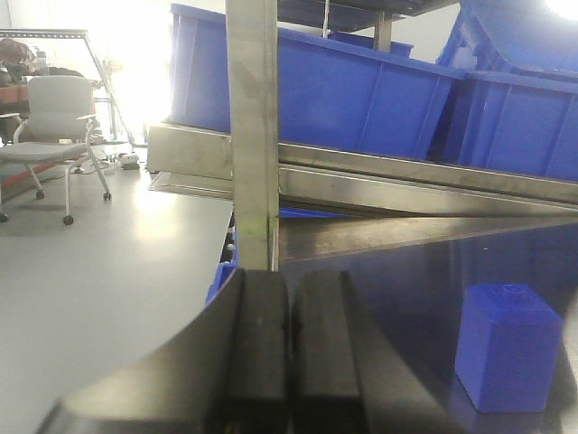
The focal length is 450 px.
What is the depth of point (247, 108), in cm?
58.8
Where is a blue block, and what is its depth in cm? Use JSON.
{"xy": [507, 349], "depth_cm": 27.6}
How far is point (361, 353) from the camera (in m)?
0.080
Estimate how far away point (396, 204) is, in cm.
65.0
